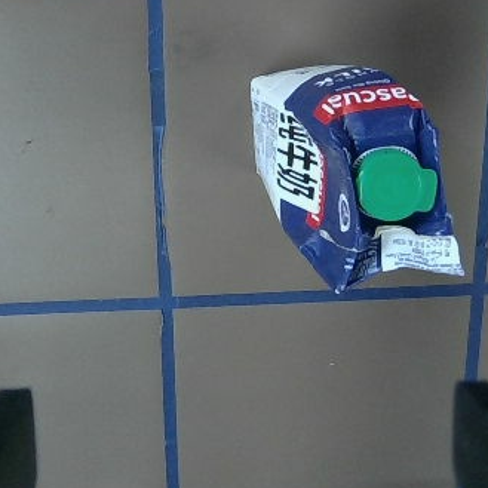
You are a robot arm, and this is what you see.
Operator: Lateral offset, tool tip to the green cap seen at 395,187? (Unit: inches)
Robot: Right by 3.1 in.
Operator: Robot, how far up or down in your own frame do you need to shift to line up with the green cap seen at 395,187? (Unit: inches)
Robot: Up by 1.0 in.
